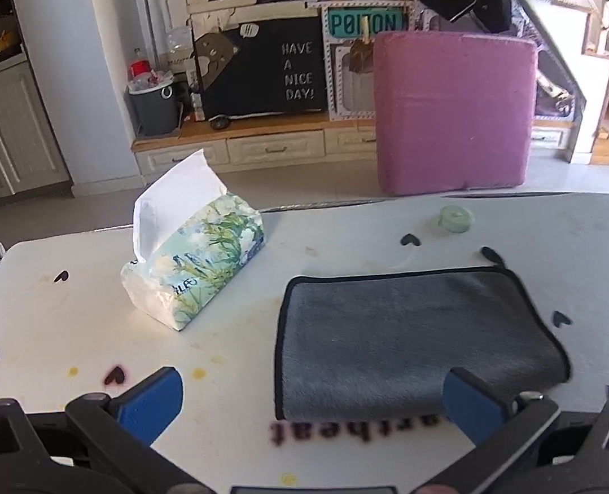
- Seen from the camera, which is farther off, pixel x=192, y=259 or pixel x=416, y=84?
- pixel x=416, y=84
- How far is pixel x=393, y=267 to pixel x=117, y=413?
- 0.45 m
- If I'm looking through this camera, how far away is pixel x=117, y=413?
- 0.10 m
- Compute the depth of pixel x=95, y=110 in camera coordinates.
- 1.87 m
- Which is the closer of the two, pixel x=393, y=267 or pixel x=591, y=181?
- pixel x=393, y=267
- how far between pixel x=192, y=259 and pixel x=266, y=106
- 1.70 m
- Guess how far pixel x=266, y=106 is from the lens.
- 2.01 m
